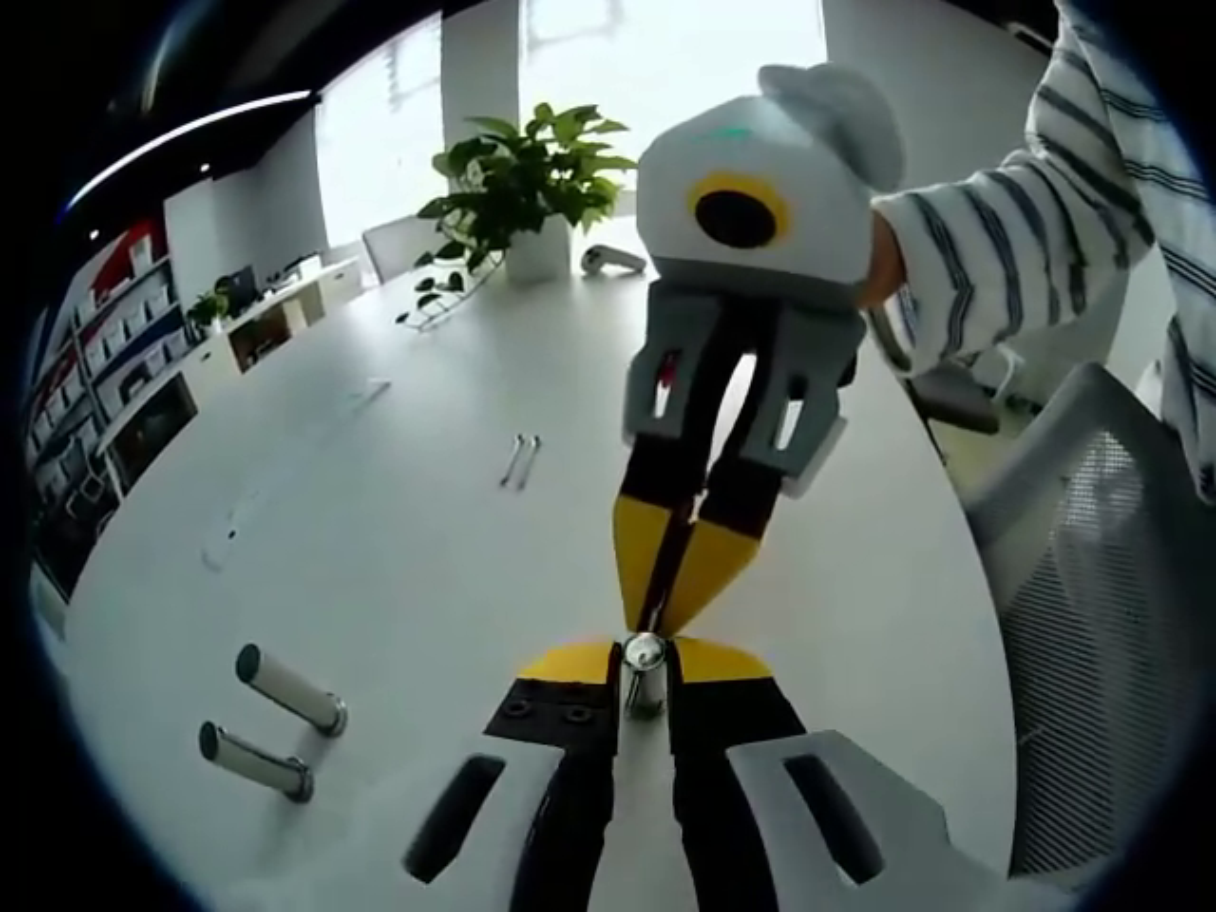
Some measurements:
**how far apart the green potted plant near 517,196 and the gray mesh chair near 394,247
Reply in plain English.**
Roughly 1.000m in a straight line.

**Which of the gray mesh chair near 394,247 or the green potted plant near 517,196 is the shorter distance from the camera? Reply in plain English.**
Going with the green potted plant.

